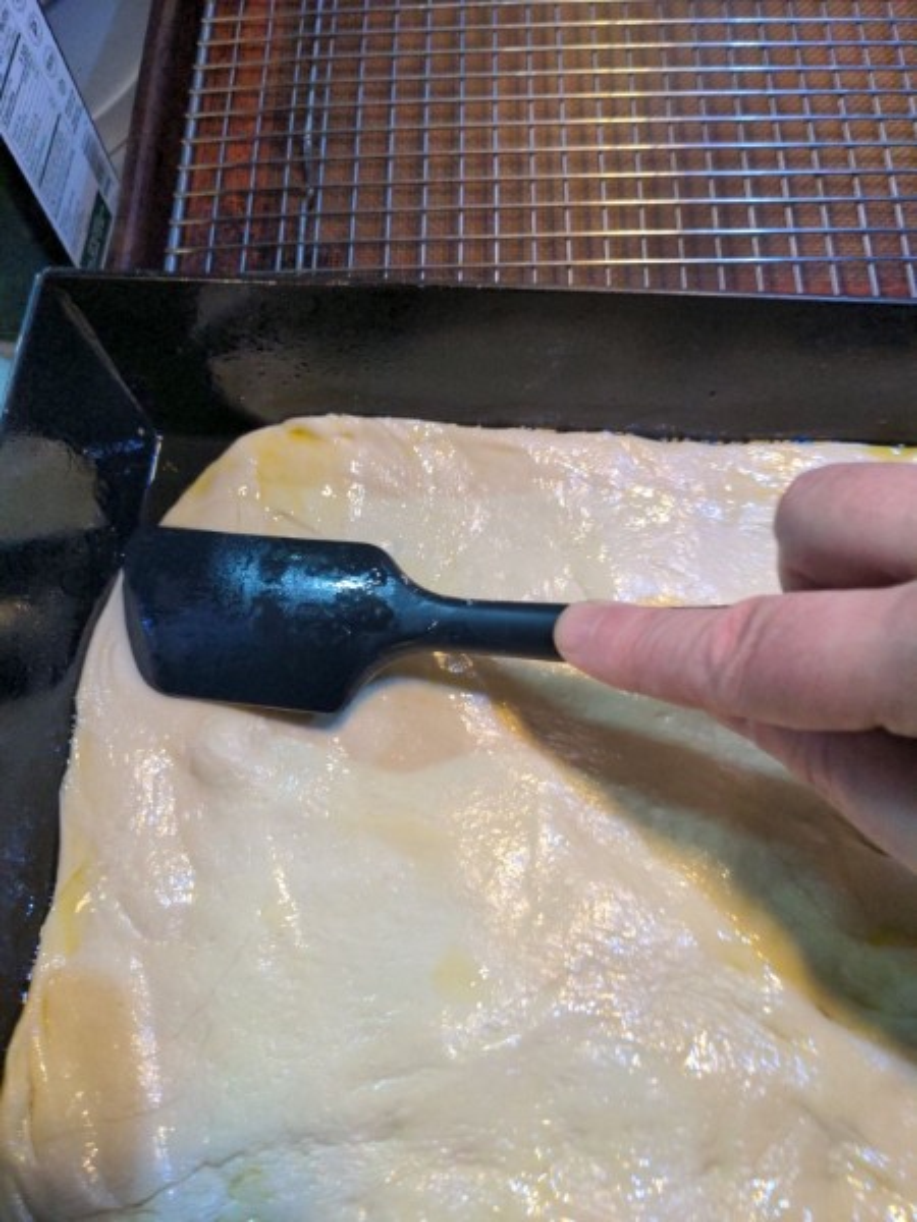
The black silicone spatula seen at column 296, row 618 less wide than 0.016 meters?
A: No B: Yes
A

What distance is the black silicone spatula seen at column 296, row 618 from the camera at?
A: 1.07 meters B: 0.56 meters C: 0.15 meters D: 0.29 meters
D

